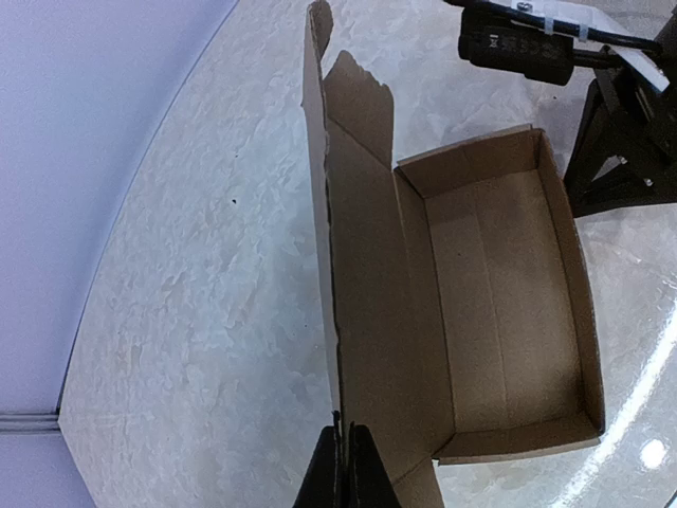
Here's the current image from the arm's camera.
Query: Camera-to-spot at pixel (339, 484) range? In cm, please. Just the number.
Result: 6.8
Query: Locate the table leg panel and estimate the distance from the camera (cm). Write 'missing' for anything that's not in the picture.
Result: missing
